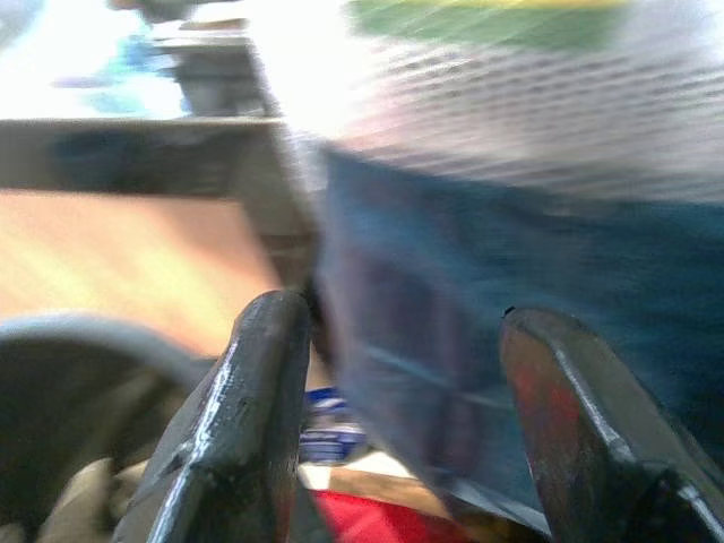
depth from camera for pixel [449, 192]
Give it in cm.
22.2
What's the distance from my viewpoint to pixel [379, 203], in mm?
259
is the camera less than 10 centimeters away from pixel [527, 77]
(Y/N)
N
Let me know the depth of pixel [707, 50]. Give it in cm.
13.9
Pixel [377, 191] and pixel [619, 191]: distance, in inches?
4.6
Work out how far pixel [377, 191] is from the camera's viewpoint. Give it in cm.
25.3
